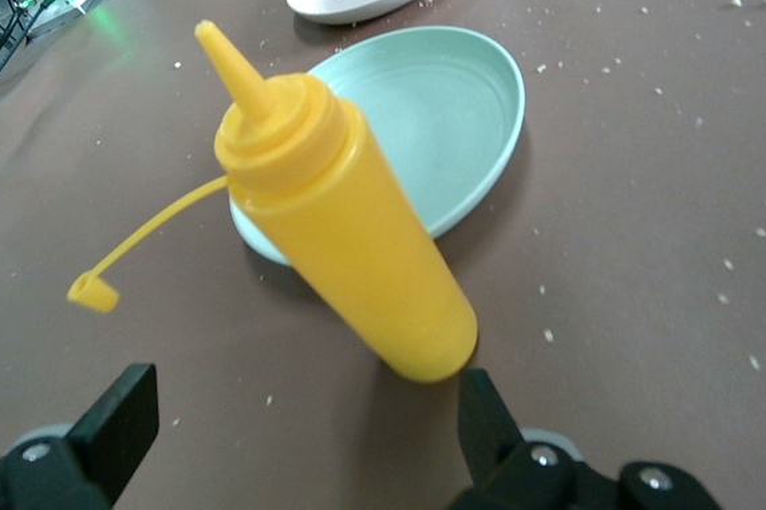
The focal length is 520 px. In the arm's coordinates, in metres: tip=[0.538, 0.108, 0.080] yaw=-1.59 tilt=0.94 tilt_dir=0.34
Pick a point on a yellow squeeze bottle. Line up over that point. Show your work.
Yellow squeeze bottle: pixel (310, 174)
Where the gripper would land: (409, 449)
Gap right in the picture ≈ 0.028 m (as if seen from straight overhead; perspective puts the point's pixel left of the landing spot)
Gap up in the picture ≈ 0.031 m
Picture right, in the arm's axes = (cos(yaw), sin(yaw)) = (cos(-1.59), sin(-1.59)) = (-0.019, -1.000)
Picture up, in the arm's axes = (-sin(yaw), cos(yaw)) = (1.000, -0.019)
Move = gap right × picture right + gap up × picture up = 0.028 × (-0.019, -1.000) + 0.031 × (1.000, -0.019) = (0.030, -0.029) m
New position = tip + move = (0.538, 0.108) + (0.030, -0.029) = (0.568, 0.079) m
Distance to move = √(0.030² + (-0.029)²) = 0.042 m
Lined up before the move (within 0.02 m)? 0.042 ≥ 0.02, so no
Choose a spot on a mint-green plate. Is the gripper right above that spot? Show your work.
Mint-green plate: pixel (438, 91)
Where the gripper would land: (409, 449)
Gap right in the picture ≈ 0.046 m
Gap up in the picture ≈ 0.217 m
Picture right, in the arm's axes = (cos(yaw), sin(yaw)) = (cos(-1.59), sin(-1.59)) = (-0.019, -1.000)
Picture up, in the arm's axes = (-sin(yaw), cos(yaw)) = (1.000, -0.019)
Move = gap right × picture right + gap up × picture up = 0.046 × (-0.019, -1.000) + 0.217 × (1.000, -0.019) = (0.216, -0.050) m
New position = tip + move = (0.538, 0.108) + (0.216, -0.050) = (0.754, 0.058) m
Distance to move = √(0.216² + (-0.050)²) = 0.222 m
Lined up (within 0.02 m)? 0.222 ≥ 0.02, so no
